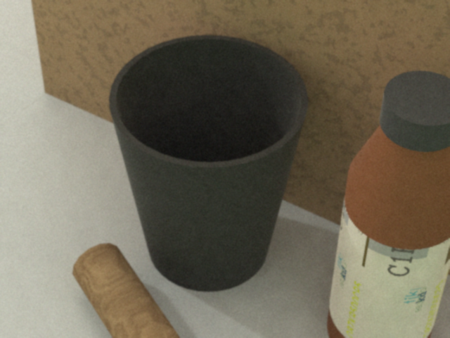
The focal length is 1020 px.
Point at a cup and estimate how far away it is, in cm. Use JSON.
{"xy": [208, 122], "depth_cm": 49.0}
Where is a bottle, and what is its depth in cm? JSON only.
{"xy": [396, 217], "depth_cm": 38.2}
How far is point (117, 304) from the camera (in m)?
0.447
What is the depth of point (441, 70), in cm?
41.8
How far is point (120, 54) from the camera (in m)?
0.523
